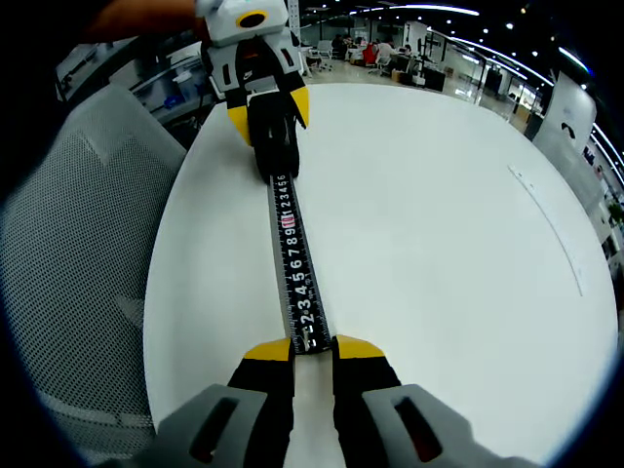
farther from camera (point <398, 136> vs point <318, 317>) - Point <398, 136>
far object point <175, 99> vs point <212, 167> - Point <175, 99>
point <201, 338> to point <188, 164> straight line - 253 mm
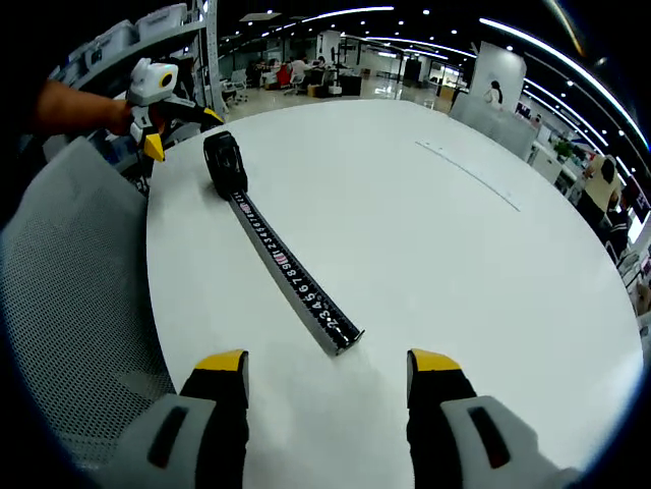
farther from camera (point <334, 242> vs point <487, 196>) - Point <487, 196>
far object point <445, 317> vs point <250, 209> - Point <250, 209>
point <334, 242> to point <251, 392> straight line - 164 mm
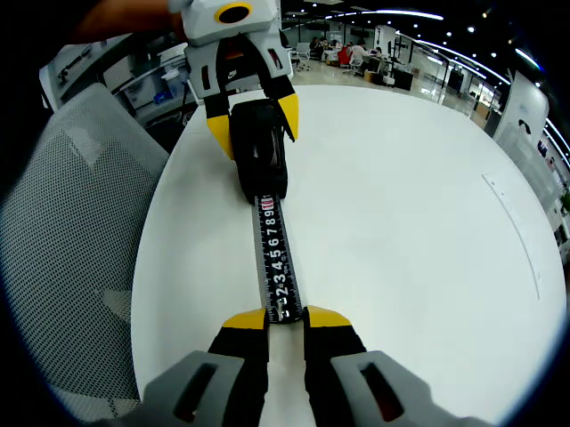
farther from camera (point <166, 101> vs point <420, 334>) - Point <166, 101>
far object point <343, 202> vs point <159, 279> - Point <343, 202>
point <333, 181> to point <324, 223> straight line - 58 mm
